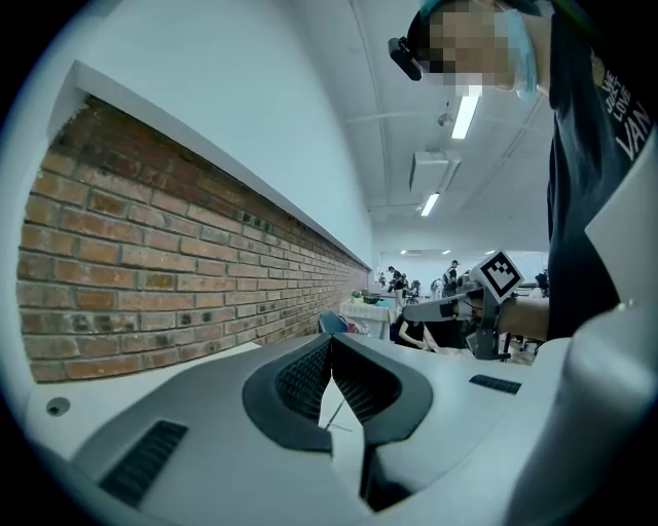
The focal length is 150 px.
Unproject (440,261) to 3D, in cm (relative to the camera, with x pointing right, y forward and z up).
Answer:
(376.4, 465.1, -8.9)

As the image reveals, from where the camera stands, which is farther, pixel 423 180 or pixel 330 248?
pixel 423 180

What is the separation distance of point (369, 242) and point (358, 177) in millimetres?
1866

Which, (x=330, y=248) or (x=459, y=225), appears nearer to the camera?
(x=330, y=248)

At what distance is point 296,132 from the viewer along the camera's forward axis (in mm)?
721

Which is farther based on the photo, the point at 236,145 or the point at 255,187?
the point at 255,187

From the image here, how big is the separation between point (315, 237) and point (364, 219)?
2.134 meters

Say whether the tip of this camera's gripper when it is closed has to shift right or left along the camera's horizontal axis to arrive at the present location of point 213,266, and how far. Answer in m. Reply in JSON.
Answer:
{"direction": "left", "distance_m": 0.437}

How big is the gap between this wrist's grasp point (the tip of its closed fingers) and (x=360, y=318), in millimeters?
1948

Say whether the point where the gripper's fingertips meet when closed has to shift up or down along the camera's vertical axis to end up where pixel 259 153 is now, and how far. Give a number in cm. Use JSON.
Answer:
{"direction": "up", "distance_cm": 45.6}

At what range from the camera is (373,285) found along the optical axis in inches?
139.49

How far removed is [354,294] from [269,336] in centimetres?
150.5

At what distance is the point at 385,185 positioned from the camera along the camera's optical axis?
3236 mm

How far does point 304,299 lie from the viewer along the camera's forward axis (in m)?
1.141

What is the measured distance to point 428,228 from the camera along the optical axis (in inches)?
175.64

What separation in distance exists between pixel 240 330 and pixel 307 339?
0.669 metres

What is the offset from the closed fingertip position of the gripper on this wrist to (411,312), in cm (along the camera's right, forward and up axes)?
(12.7, 12.3, -3.6)

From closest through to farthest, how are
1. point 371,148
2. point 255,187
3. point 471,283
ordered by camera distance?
point 471,283 < point 255,187 < point 371,148

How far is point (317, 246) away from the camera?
4.439 feet

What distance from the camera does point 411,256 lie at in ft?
16.469

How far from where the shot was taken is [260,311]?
71.3 centimetres

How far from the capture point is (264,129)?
0.499 metres

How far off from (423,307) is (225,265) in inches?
25.49

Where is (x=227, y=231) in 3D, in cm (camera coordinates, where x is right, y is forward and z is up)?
(-40.8, 55.3, 10.9)

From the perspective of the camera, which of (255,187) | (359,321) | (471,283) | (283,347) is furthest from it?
(359,321)

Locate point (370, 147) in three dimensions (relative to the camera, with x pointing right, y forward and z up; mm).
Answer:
(683, 2241, 1875)

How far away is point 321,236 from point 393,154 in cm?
233.3
